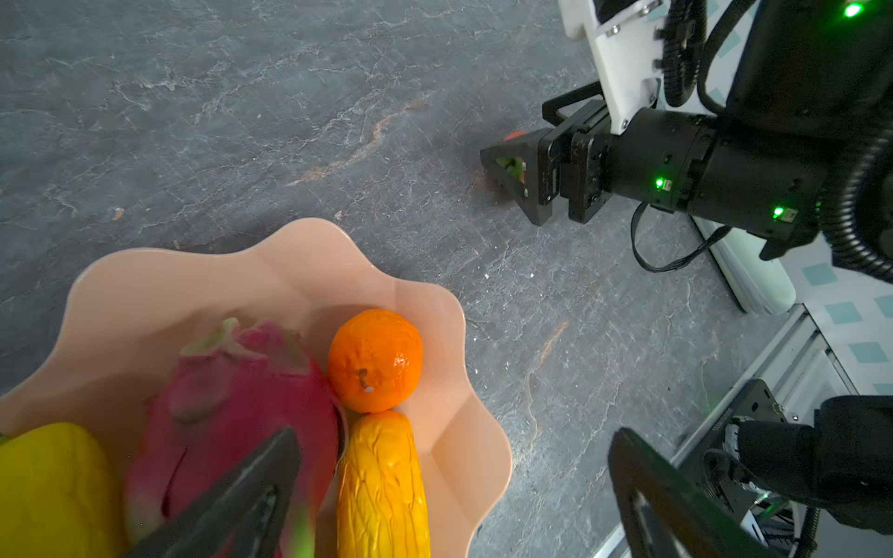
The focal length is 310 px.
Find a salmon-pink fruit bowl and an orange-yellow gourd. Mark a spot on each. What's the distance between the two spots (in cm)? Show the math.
Salmon-pink fruit bowl: pixel (150, 299), depth ≈ 16.2 cm
Orange-yellow gourd: pixel (383, 508), depth ≈ 15.9 cm
Offset in the image plane ≈ 15.7 cm
Depth offset = 16.2 − 15.9 = 0.3 cm
Distance = √(offset in the image plane² + depth offset²) = √(15.7² + 0.3²) = 15.7 cm
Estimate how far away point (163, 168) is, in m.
0.230
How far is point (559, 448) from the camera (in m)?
0.276
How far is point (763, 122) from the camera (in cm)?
15.6
